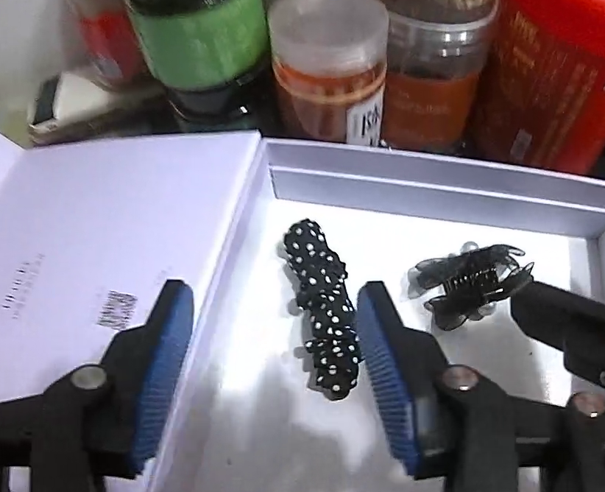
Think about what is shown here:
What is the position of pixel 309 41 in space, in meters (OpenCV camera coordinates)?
(0.004, -0.093, 0.192)

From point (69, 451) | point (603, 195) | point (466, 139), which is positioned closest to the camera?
point (69, 451)

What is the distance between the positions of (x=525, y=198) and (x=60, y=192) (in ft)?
0.947

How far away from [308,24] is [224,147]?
81mm

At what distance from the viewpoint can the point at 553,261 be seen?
9.89 inches

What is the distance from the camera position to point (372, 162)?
0.786 ft

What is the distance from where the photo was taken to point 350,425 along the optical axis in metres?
0.221

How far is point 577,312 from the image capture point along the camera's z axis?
0.099 meters

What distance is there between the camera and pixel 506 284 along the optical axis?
227 mm

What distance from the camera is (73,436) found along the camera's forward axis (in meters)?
0.062

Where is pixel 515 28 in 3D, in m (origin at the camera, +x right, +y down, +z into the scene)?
(0.116, -0.110, 0.201)

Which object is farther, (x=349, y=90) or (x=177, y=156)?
(x=177, y=156)

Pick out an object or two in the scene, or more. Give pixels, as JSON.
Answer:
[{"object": "dotted hair tie", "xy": [324, 308]}]

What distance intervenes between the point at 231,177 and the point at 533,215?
6.97 inches

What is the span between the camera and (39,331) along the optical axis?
21.3 centimetres

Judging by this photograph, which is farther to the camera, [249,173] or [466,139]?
[466,139]

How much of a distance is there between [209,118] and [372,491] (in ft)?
0.738

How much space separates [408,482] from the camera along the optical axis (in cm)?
20.6
